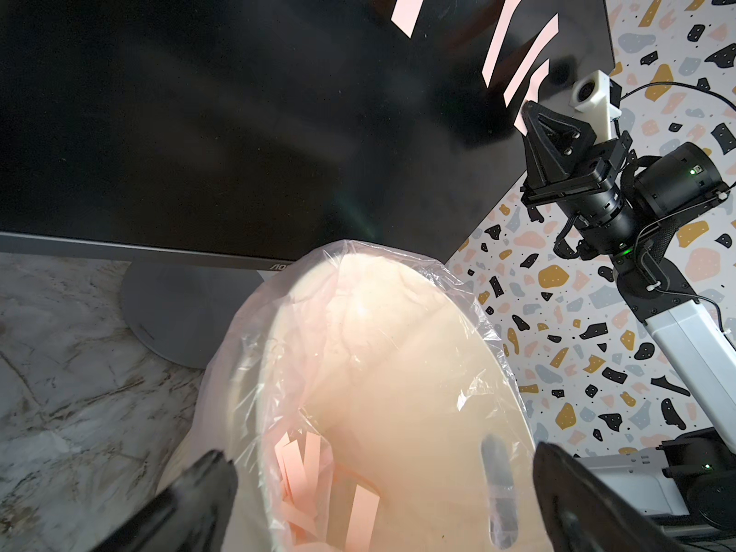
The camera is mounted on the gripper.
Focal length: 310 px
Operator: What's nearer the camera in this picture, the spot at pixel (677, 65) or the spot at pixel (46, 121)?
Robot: The spot at pixel (46, 121).
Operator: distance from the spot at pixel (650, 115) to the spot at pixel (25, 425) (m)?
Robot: Somewhere around 1.023 m.
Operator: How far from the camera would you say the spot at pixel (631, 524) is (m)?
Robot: About 0.057 m.
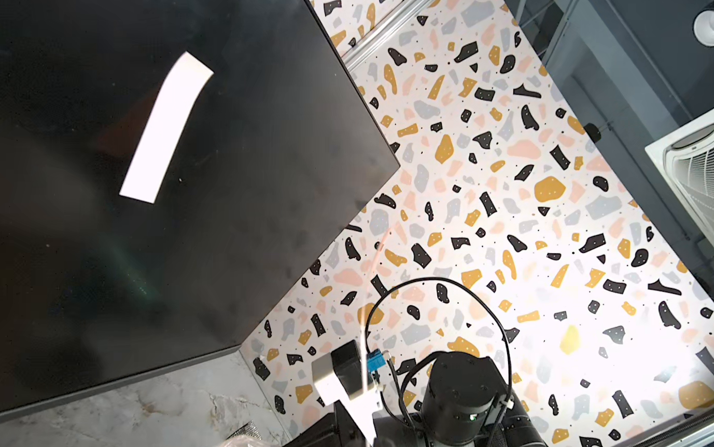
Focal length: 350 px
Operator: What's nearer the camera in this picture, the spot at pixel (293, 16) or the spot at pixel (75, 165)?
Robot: The spot at pixel (75, 165).
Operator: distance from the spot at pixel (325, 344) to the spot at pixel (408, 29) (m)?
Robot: Somewhere around 0.728 m.
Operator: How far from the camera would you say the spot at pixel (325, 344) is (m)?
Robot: About 0.847 m.
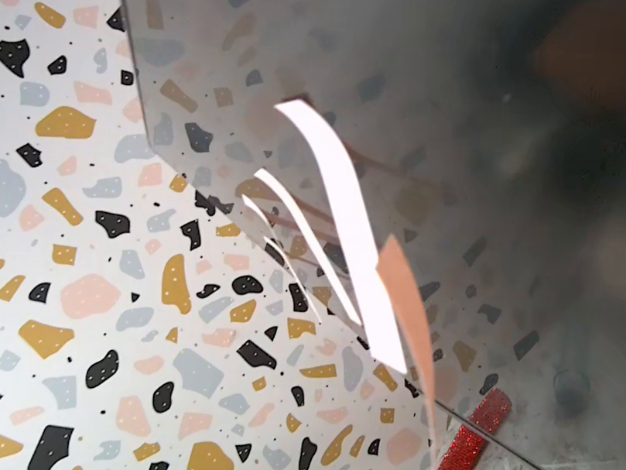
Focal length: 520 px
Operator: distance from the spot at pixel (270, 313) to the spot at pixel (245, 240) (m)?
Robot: Somewhere around 0.108 m.
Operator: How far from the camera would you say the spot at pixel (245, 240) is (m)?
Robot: About 0.814 m.
